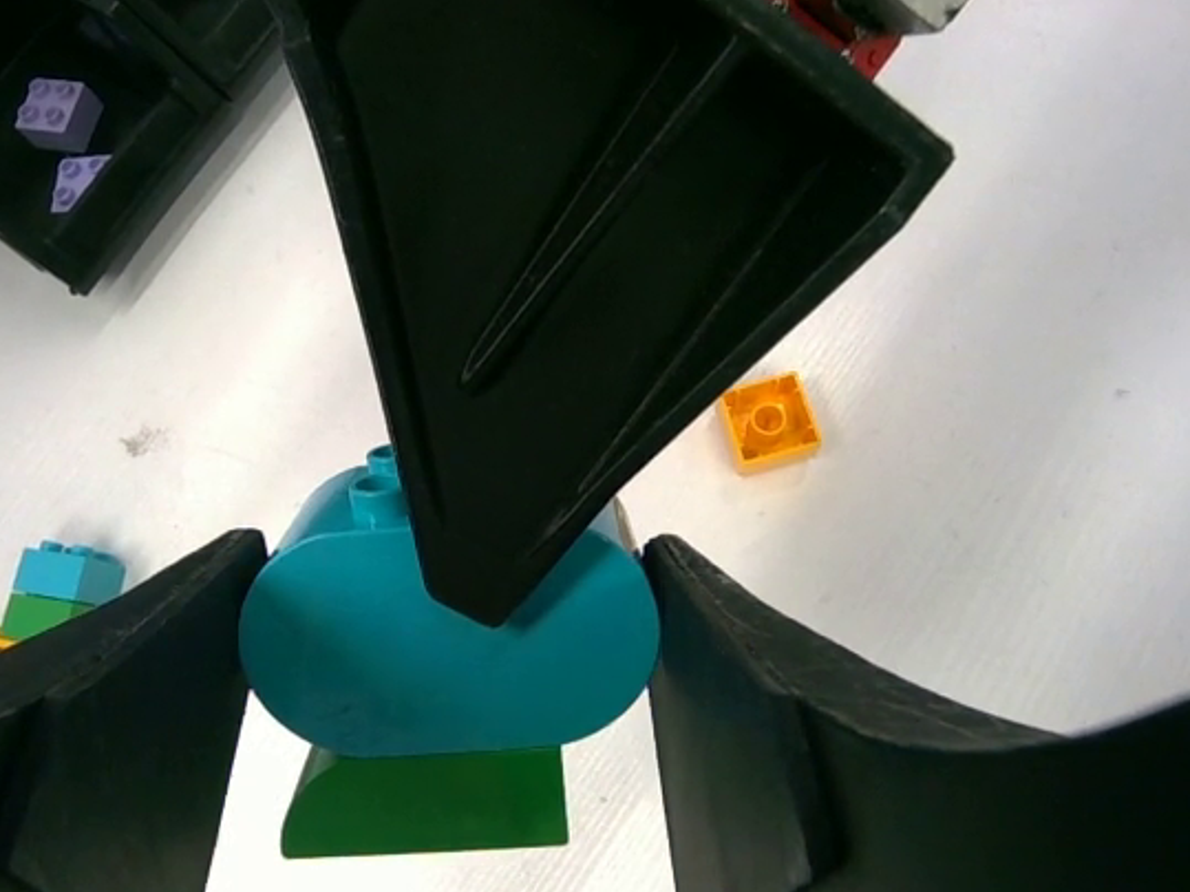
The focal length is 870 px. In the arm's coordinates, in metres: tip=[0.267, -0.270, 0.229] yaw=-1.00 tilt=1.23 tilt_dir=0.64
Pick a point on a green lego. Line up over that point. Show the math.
Green lego: at (497, 800)
Spot straight below the gripper: (445, 552)
Error right in the image ≈ 0.009 m
Error up in the image ≈ -0.040 m
Image right, in the arm's axes = (cos(yaw), sin(yaw)) = (cos(-1.00), sin(-1.00)) = (0.540, -0.841)
Image up, in the arm's axes = (-sin(yaw), cos(yaw)) = (0.841, 0.540)
Move = error right × image right + error up × image up = 0.009 × (0.540, -0.841) + (-0.040) × (0.841, 0.540) = (-0.029, -0.029) m
Target = tip + move = (0.267, -0.270) + (-0.029, -0.029) = (0.238, -0.299) m
Length of the move = √((-0.029)² + (-0.029)²) = 0.041 m
Lined up before the move (within 0.02 m)? 0.041 ≥ 0.02, so no
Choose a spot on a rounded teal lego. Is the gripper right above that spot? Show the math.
Rounded teal lego: at (365, 667)
Spot straight below the gripper: (445, 552)
Error right in the image ≈ -0.008 m
Error up in the image ≈ -0.021 m
Image right, in the arm's axes = (cos(yaw), sin(yaw)) = (cos(-1.00), sin(-1.00)) = (0.540, -0.841)
Image up, in the arm's axes = (-sin(yaw), cos(yaw)) = (0.841, 0.540)
Move = error right × image right + error up × image up = -0.008 × (0.540, -0.841) + (-0.021) × (0.841, 0.540) = (-0.022, -0.005) m
Target = tip + move = (0.267, -0.270) + (-0.022, -0.005) = (0.245, -0.275) m
Length of the move = √((-0.022)² + (-0.005)²) = 0.023 m
Lined up (within 0.02 m)? 0.023 ≥ 0.02, so no
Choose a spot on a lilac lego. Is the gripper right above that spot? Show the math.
Lilac lego: at (60, 111)
Spot straight below the gripper: (445, 552)
Error right in the image ≈ -0.251 m
Error up in the image ≈ 0.284 m
Image right, in the arm's axes = (cos(yaw), sin(yaw)) = (cos(-1.00), sin(-1.00)) = (0.540, -0.841)
Image up, in the arm's axes = (-sin(yaw), cos(yaw)) = (0.841, 0.540)
Move = error right × image right + error up × image up = -0.251 × (0.540, -0.841) + 0.284 × (0.841, 0.540) = (0.103, 0.364) m
Target = tip + move = (0.267, -0.270) + (0.103, 0.364) = (0.370, 0.094) m
Length of the move = √(0.103² + 0.364²) = 0.378 m
Lined up (within 0.02 m)? 0.378 ≥ 0.02, so no
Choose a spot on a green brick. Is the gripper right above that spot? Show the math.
Green brick: at (23, 608)
Spot straight below the gripper: (445, 552)
Error right in the image ≈ -0.223 m
Error up in the image ≈ 0.024 m (measured in the arm's xy plane; from this camera angle, the point appears below the landing spot)
Image right, in the arm's axes = (cos(yaw), sin(yaw)) = (cos(-1.00), sin(-1.00)) = (0.540, -0.841)
Image up, in the arm's axes = (-sin(yaw), cos(yaw)) = (0.841, 0.540)
Move = error right × image right + error up × image up = -0.223 × (0.540, -0.841) + 0.024 × (0.841, 0.540) = (-0.100, 0.201) m
Target = tip + move = (0.267, -0.270) + (-0.100, 0.201) = (0.167, -0.069) m
Length of the move = √((-0.100)² + 0.201²) = 0.225 m
Lined up (within 0.02 m)? 0.225 ≥ 0.02, so no
